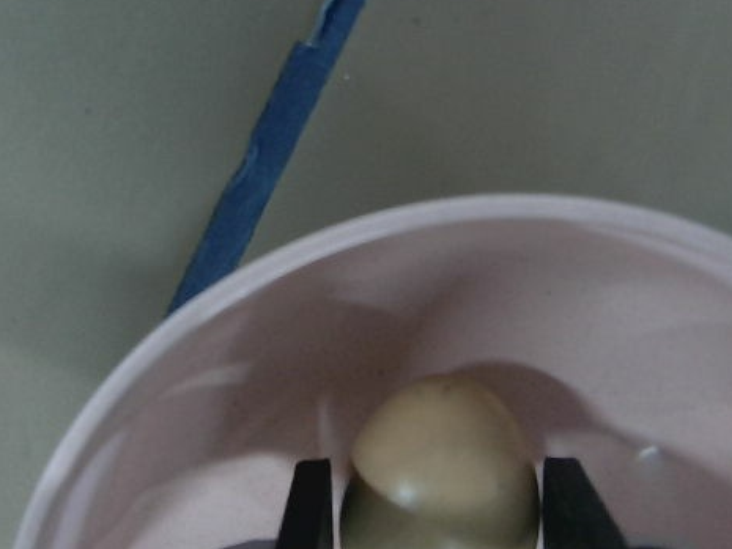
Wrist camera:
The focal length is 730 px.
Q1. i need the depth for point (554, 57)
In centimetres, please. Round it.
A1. About 16 centimetres.

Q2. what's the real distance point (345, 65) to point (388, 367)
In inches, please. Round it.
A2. About 3 inches.

